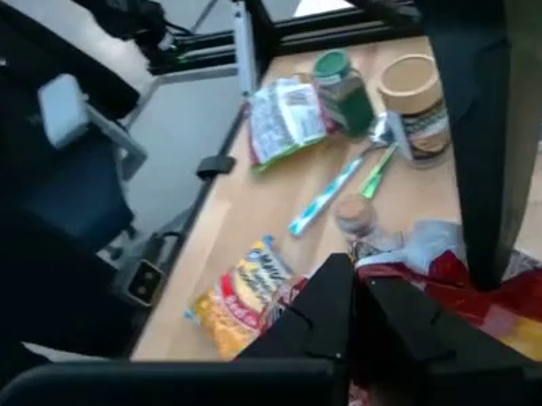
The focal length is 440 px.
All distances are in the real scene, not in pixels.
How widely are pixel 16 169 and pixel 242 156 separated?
39.28 inches

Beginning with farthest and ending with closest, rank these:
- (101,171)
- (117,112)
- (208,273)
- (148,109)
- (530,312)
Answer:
1. (148,109)
2. (117,112)
3. (101,171)
4. (208,273)
5. (530,312)

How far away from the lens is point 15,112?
48.99 inches

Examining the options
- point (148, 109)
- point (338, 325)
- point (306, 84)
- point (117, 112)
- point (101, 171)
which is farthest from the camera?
point (148, 109)

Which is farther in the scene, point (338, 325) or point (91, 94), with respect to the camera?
point (91, 94)

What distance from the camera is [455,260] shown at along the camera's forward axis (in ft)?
0.32

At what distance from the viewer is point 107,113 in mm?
1469

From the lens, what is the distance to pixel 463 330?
0.211 feet

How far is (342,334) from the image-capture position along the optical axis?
0.214 feet

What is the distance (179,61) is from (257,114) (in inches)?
12.56

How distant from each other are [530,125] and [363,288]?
4.8 centimetres

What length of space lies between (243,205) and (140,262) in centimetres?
13.8

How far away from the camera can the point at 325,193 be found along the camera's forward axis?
501 millimetres

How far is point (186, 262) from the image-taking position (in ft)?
1.78

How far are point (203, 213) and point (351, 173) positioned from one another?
0.662 feet

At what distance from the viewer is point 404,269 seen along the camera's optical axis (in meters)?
0.10

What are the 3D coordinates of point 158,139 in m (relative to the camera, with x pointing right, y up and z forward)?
(-0.554, 0.317, 2.220)

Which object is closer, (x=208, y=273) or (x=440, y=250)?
(x=440, y=250)

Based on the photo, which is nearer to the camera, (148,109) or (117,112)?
(117,112)

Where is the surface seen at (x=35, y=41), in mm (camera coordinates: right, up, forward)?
(-622, 431, 1205)

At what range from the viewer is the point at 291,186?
0.54 meters

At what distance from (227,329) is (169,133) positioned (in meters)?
1.90

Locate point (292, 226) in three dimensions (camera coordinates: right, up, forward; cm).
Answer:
(2.5, -2.6, 49.5)
